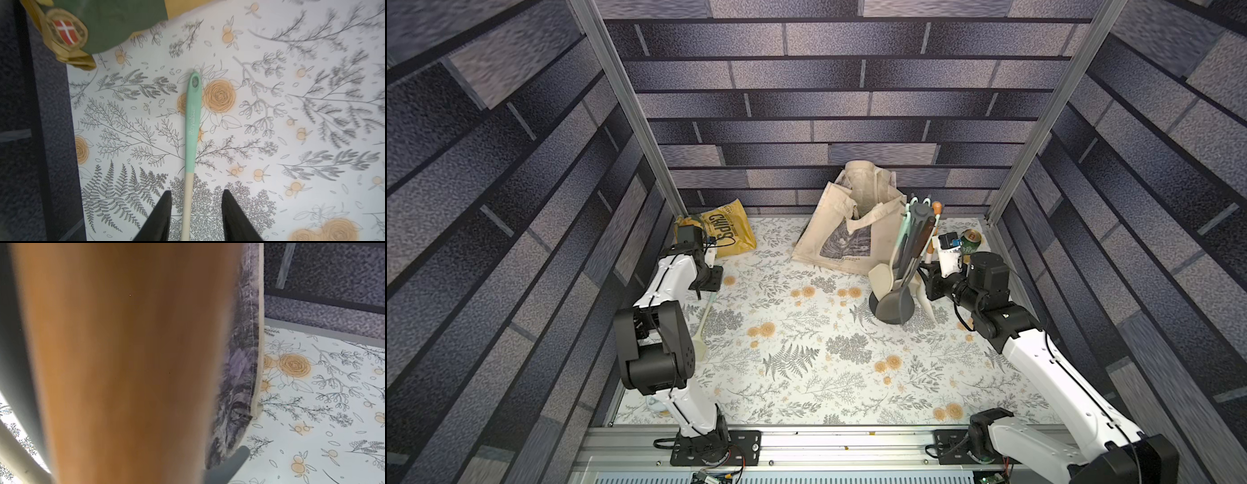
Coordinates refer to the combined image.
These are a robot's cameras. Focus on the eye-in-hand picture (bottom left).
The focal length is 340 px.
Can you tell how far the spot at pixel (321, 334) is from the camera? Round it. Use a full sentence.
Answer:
The range from the camera to the spot at pixel (321, 334) is 53 cm.
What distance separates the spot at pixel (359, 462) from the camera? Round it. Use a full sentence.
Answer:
From where the picture was taken, the spot at pixel (359, 462) is about 40 cm away.
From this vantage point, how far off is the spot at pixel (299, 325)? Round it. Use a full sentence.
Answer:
The z-distance from the camera to the spot at pixel (299, 325) is 55 cm.
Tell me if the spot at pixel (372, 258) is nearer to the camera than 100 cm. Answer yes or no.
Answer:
Yes.
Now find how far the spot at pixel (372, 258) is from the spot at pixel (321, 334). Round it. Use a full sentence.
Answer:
Between the spot at pixel (321, 334) and the spot at pixel (372, 258), the distance is 10 cm.
